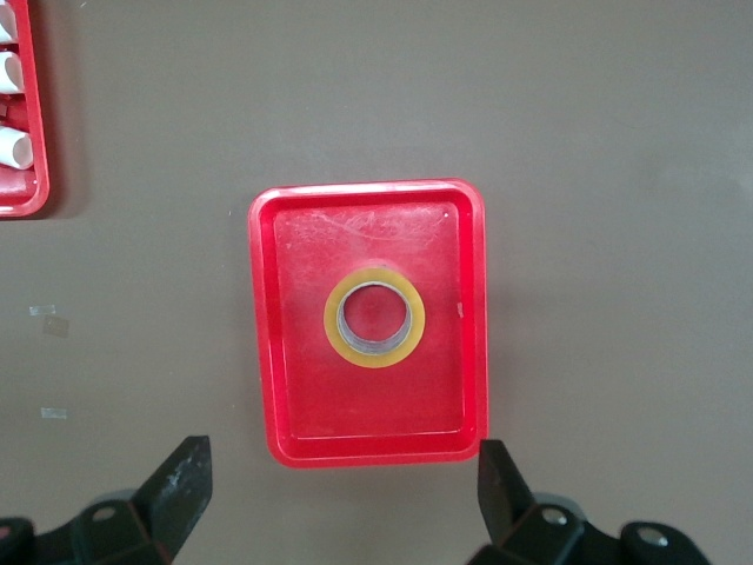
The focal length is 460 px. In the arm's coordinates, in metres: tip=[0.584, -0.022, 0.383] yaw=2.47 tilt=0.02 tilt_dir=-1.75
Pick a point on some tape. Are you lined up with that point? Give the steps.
Tape: pixel (374, 318)
Spot straight below the gripper: (371, 303)
Offset right in the image ≈ 0.004 m
Offset up in the image ≈ -0.018 m
Image right, in the arm's axes = (cos(yaw), sin(yaw)) = (cos(2.47), sin(2.47)) = (-0.783, 0.622)
Image up, in the arm's axes = (-sin(yaw), cos(yaw)) = (-0.622, -0.783)
Move = offset right * image right + offset up * image up = 0.004 * (-0.783, 0.622) + (-0.018) * (-0.622, -0.783) = (0.008, 0.017) m
Target = tip + move = (0.584, -0.022) + (0.008, 0.017) = (0.592, -0.005) m
Distance to move = sqrt(0.008^2 + 0.017^2) = 0.019 m
Lined up (within 0.02 m)? 0.019 < 0.02, so yes
